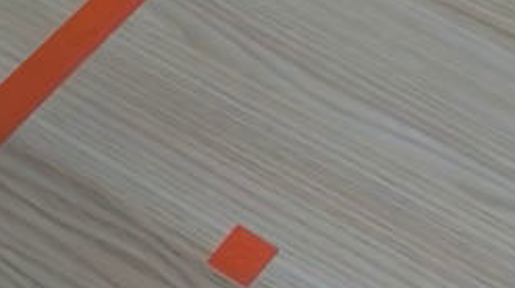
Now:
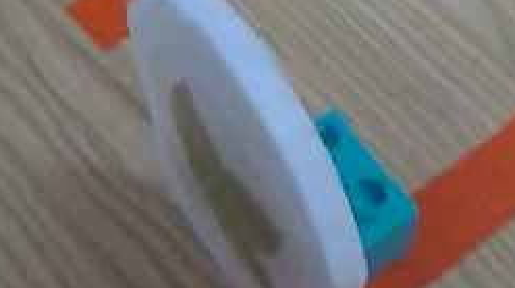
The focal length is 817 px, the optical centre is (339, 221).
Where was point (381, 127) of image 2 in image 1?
[4, 28]
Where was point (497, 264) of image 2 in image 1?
[82, 79]
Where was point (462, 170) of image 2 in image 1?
[55, 39]
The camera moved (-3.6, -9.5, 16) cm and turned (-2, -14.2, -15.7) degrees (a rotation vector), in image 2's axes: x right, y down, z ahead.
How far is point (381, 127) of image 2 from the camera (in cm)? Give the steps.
In image 1: (4, 28)
Lens distortion: small
Corrected for the turn = (4, 28) rotated by (2, 14.2, 15.7) degrees = (282, -43)
Disparity in y = -43 - 127 = -170 px
Pixels from centre = -43 - 221 = -264 px
Depth = (focal length × move down - pixels from centre × move ahead) / disparity = (817 × (-9.5) - (-264) × 16) / (-170) = (-7761.5 - (-4224)) / (-170) = -3537.5 / (-170) = 20.8 cm
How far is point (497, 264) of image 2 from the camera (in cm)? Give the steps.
In image 1: (82, 79)
Lens distortion: small
Corrected for the turn = (82, 79) rotated by (2, 14.2, 15.7) degrees = (339, 20)
Disparity in y = 20 - 264 = -244 px
Pixels from centre = 20 - 221 = -201 px
Depth = (focal length × move down - pixels from centre × move ahead) / disparity = (817 × (-9.5) - (-201) × 16) / (-244) = (-7761.5 - (-3216)) / (-244) = -4545.5 / (-244) = 18.6 cm
